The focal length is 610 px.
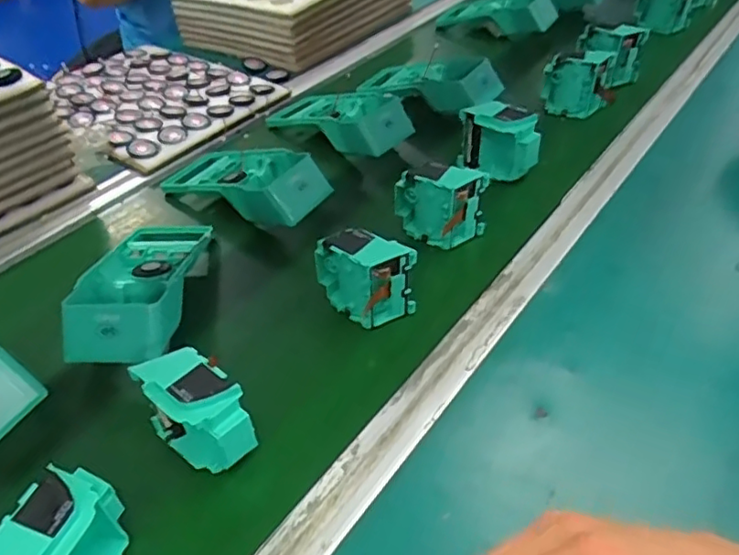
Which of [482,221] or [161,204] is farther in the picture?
[161,204]

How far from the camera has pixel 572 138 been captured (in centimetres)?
80.0

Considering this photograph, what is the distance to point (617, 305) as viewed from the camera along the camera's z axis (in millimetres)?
539

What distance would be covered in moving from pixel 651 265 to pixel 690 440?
194 mm

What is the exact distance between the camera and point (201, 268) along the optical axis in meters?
0.60

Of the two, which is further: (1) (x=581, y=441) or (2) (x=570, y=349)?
(2) (x=570, y=349)

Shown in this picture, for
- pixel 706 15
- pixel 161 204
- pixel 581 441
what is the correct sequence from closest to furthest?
pixel 581 441
pixel 161 204
pixel 706 15

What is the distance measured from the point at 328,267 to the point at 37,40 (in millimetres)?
1089

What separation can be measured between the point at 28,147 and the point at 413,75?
48.5 centimetres

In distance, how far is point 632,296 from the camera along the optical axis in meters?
0.55

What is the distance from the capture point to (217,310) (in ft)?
1.85

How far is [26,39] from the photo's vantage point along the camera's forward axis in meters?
1.24

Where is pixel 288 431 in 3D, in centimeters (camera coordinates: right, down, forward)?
(-6.2, 11.8, 46.6)

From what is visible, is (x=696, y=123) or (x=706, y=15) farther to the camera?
(x=706, y=15)

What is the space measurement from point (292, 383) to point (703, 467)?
0.30m

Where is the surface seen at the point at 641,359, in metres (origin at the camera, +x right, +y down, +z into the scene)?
(0.220, 0.066, 0.493)

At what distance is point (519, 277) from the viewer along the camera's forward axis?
1.811 ft

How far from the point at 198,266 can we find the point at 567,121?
503 mm

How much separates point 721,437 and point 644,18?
2.510 feet

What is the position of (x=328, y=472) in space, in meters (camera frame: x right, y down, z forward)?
(-0.028, 0.134, 0.419)

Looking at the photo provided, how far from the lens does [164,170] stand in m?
0.71

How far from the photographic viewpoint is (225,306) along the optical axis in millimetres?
564

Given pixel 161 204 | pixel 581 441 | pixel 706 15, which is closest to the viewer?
pixel 581 441
